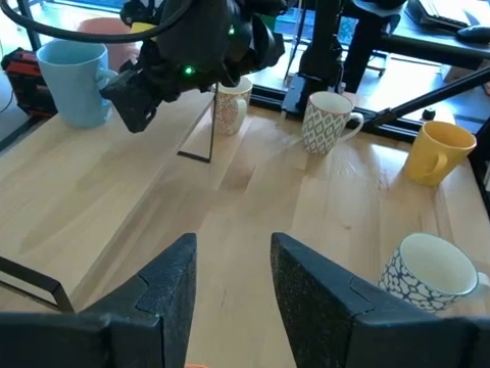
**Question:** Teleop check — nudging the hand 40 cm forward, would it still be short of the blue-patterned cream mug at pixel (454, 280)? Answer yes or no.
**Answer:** no

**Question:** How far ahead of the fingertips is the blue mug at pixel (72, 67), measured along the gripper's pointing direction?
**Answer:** Still 12.9 in.

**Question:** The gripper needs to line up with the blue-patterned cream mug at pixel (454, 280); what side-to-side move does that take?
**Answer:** That's 11.4 in right.

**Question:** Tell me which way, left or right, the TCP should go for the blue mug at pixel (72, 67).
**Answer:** Going by the photo, left.

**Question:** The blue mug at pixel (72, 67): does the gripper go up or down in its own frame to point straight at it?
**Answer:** Shift up.

